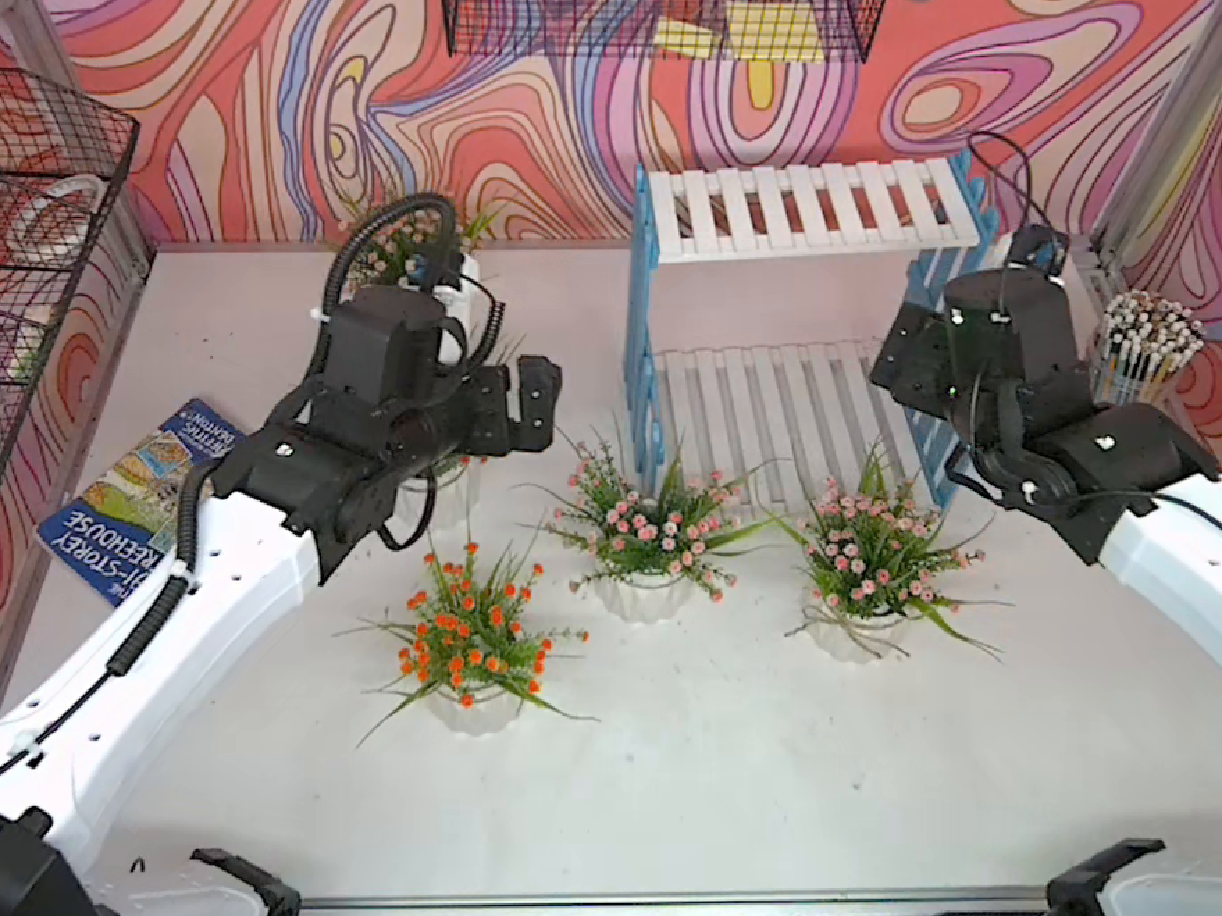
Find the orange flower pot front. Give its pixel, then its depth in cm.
(463, 653), 74.9 cm
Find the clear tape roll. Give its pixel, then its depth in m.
(56, 213), 0.891 m
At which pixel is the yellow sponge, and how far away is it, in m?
(752, 36), 0.850 m
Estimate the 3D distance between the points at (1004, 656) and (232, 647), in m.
0.551
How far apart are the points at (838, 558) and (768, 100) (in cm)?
54.4
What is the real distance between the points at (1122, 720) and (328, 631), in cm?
66.4
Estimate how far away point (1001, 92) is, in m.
1.125
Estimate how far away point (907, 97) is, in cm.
112.6
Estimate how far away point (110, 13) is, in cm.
102.2
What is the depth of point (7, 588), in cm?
98.7
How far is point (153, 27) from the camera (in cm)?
103.7
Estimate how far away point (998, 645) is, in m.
0.751
